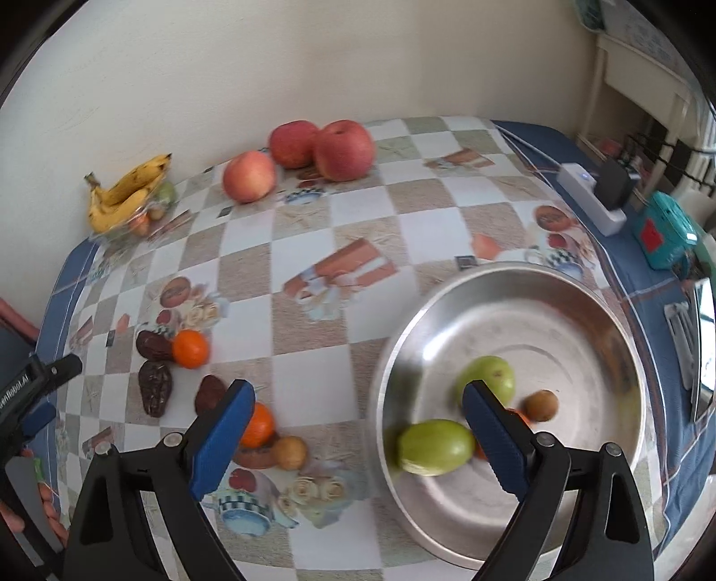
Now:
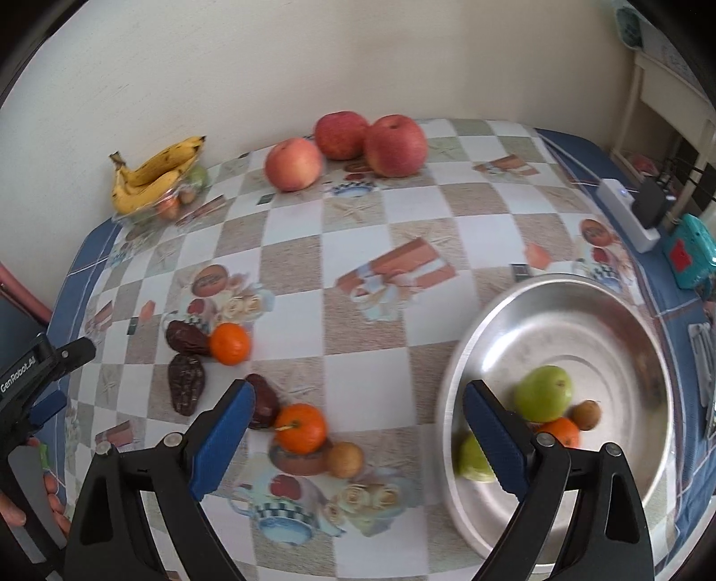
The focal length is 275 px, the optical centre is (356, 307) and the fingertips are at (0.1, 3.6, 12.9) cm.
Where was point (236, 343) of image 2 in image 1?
[195, 348]
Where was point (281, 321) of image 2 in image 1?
[235, 325]
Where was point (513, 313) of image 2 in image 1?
[452, 304]
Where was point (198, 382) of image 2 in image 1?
[165, 386]
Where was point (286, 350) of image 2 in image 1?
[239, 352]
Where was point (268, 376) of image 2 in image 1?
[224, 378]
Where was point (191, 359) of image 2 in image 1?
[157, 364]
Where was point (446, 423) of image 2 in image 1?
[378, 416]
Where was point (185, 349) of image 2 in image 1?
[153, 356]
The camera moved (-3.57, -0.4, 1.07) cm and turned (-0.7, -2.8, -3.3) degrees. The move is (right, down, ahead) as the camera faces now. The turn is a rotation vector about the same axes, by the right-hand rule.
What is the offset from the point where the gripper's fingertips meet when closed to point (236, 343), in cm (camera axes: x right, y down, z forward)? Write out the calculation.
Match in image 1: (195, 348)
Lens distortion: too large to triangulate
Depth by eye ≈ 19.9 cm
Right of the camera ≈ -9.4 cm
Down from the camera ≈ 2.8 cm
From the fingertips = (right, down, depth) - fingertips = (-9.4, 2.8, 19.9) - (0.1, 3.6, 12.9) = (-9.5, -0.8, 7.0) cm
Is that point where the fingertips would close? no
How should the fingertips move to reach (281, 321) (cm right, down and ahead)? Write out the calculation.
Match in image 1: (235, 325)
Lens distortion: too large to triangulate
Depth by eye ≈ 22.7 cm
Right of the camera ≈ -6.4 cm
Down from the camera ≈ 1.2 cm
From the fingertips = (right, down, depth) - fingertips = (-6.4, 1.2, 22.7) - (0.1, 3.6, 12.9) = (-6.5, -2.4, 9.8) cm
Is that point where the fingertips would close? no
